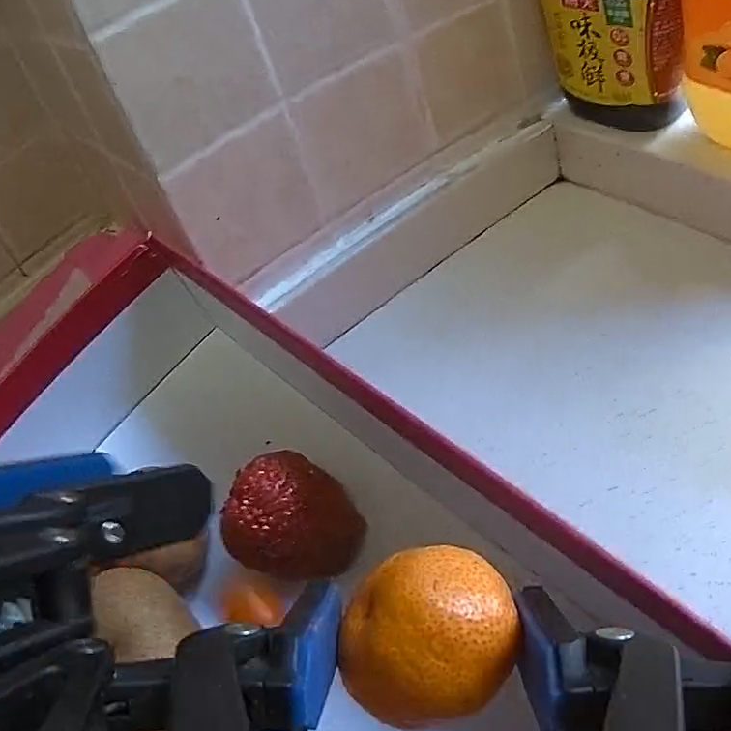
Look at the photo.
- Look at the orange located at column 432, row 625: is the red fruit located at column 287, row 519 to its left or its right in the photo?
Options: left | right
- left
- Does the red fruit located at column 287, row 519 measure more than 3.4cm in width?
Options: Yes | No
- Yes
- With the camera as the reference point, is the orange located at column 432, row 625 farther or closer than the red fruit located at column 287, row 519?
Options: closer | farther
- closer
